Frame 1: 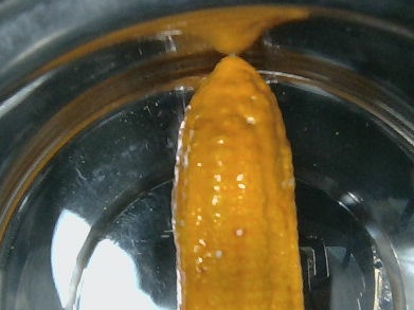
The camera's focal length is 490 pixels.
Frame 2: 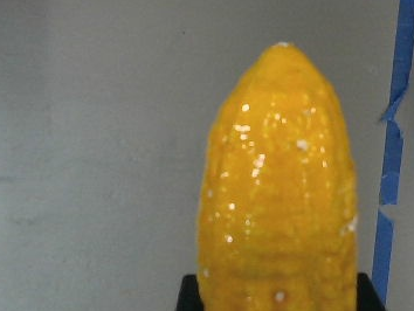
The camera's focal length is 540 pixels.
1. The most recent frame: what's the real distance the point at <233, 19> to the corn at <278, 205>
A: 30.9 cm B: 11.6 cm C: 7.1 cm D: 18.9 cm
D
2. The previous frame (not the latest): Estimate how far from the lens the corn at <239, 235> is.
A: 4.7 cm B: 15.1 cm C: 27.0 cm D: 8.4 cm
B
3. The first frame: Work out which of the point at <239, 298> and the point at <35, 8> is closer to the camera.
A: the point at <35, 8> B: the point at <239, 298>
A
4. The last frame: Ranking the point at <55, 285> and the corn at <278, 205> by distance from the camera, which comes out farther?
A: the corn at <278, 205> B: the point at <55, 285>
B
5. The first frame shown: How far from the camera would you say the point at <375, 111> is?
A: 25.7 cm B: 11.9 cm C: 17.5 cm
C
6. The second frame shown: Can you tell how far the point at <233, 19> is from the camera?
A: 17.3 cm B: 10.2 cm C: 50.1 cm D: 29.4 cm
D
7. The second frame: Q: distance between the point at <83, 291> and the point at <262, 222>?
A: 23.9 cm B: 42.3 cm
A
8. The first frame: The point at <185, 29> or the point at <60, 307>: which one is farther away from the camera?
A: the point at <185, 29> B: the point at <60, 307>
B
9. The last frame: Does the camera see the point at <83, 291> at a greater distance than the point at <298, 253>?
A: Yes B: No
A
